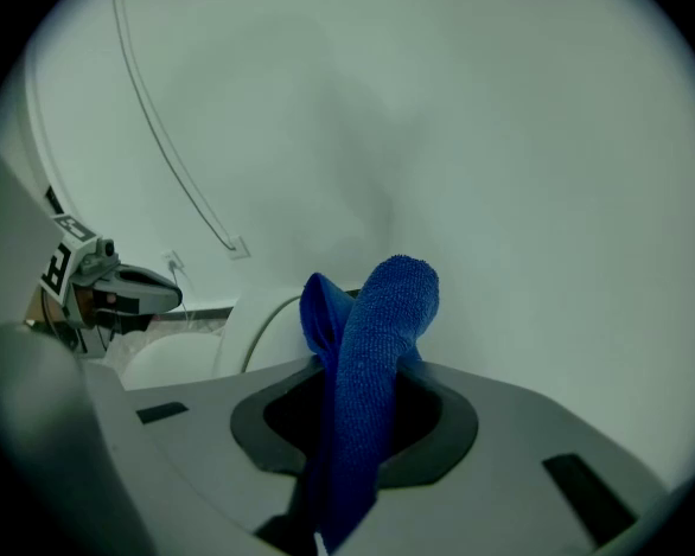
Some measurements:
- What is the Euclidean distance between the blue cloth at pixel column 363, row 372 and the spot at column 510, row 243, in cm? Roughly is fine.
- approximately 23 cm
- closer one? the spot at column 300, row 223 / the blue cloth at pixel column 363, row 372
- the blue cloth at pixel column 363, row 372
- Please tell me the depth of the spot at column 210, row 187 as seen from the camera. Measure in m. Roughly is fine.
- approximately 0.46 m
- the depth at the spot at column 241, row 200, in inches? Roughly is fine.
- approximately 20 in
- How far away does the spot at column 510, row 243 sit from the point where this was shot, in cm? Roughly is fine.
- approximately 17 cm
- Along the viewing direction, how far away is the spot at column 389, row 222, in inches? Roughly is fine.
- approximately 25 in
